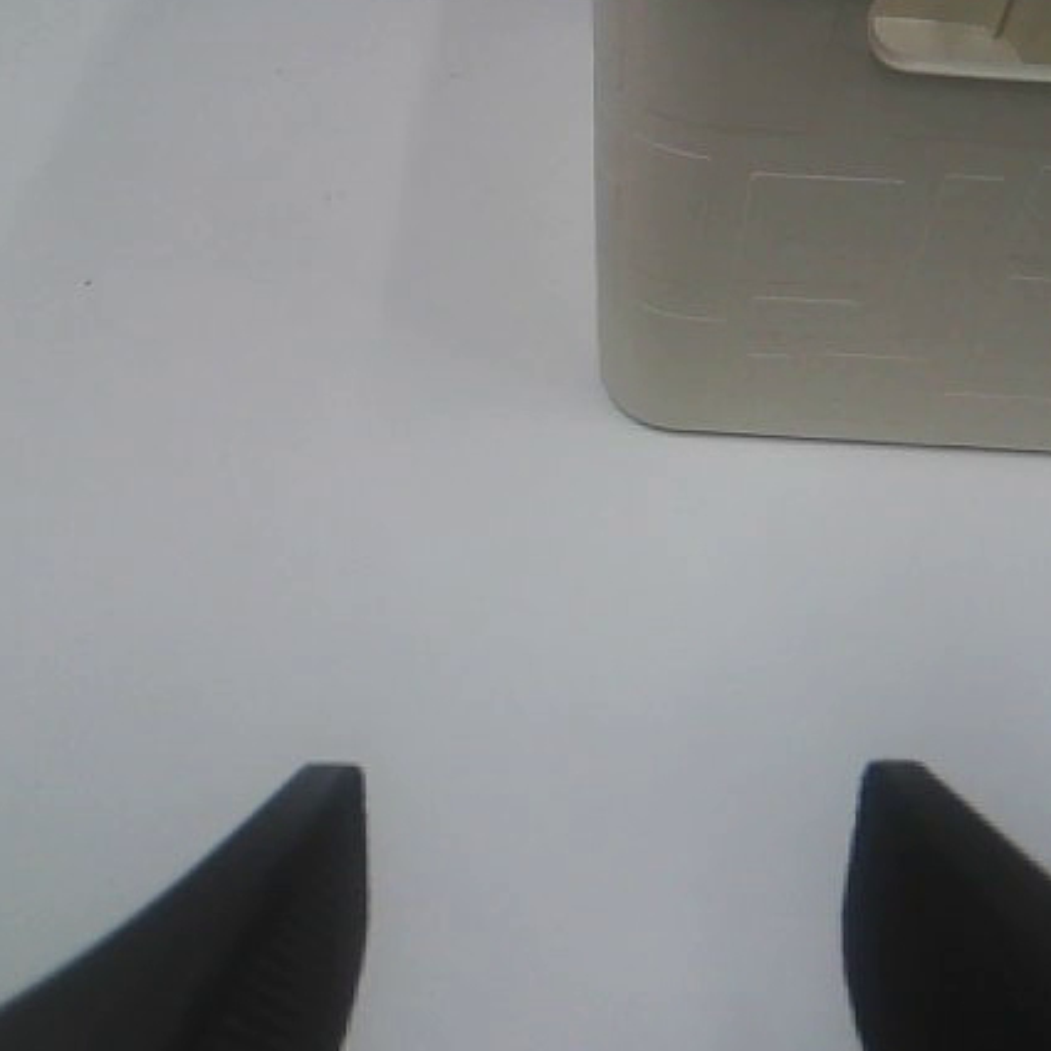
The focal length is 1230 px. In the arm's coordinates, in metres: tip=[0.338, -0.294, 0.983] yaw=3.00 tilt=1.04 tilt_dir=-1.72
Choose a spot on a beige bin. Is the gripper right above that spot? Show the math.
Beige bin: at (908, 211)
Going straight down, the gripper lands: below the picture
Error right in the picture ≈ 0.093 m
Error up in the picture ≈ 0.246 m
Picture right, in the arm's axes = (cos(yaw), sin(yaw)) = (cos(3.00), sin(3.00)) = (-0.990, 0.141)
Picture up, in the arm's axes = (-sin(yaw), cos(yaw)) = (-0.141, -0.990)
Move = error right * picture right + error up * picture up = 0.093 * (-0.990, 0.141) + 0.246 * (-0.141, -0.990) = (-0.127, -0.230) m
Target = tip + move = (0.338, -0.294) + (-0.127, -0.230) = (0.211, -0.524) m
Length of the move = sqrt((-0.127)^2 + (-0.230)^2) = 0.263 m
Lined up (within 0.02 m)? 0.263 >= 0.02, so no
